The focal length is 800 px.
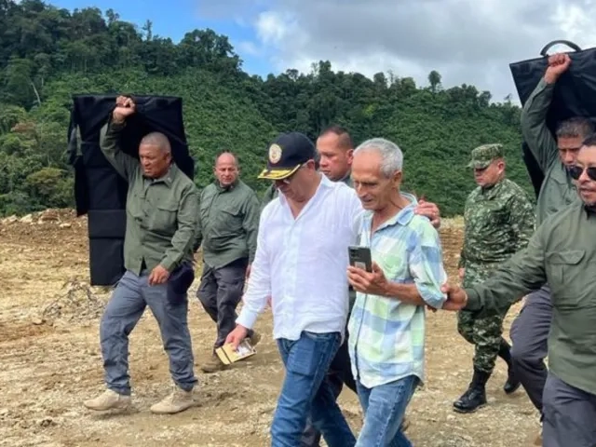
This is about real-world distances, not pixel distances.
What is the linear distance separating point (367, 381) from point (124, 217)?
284cm

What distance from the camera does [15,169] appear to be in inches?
1199

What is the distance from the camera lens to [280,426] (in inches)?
138

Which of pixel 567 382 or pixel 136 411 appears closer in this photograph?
pixel 567 382

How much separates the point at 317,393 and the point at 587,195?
61.5 inches

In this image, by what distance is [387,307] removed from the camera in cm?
315

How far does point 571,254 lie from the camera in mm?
3082

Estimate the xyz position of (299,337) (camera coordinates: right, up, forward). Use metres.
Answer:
(0.01, -0.52, 3.61)

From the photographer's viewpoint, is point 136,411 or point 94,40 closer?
point 136,411

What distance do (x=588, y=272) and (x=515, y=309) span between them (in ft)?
22.9

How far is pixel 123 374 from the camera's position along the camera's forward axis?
534 centimetres

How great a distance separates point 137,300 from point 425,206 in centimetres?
261

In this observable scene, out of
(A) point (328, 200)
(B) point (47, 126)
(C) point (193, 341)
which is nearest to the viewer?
(A) point (328, 200)

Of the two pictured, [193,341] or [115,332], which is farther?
[193,341]

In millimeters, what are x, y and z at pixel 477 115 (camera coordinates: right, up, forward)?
(12725, 7702, 56716)

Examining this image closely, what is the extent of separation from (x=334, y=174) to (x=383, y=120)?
51772 mm

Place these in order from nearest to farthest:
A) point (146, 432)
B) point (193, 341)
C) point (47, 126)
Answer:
point (146, 432) → point (193, 341) → point (47, 126)

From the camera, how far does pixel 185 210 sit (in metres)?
5.19

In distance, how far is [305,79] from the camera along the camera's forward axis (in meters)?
57.4

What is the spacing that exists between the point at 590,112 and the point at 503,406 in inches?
96.0

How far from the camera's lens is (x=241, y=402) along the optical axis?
5766mm

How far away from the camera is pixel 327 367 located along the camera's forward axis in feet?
12.0

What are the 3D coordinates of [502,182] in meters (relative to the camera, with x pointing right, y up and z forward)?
(1.39, 0.28, 5.42)
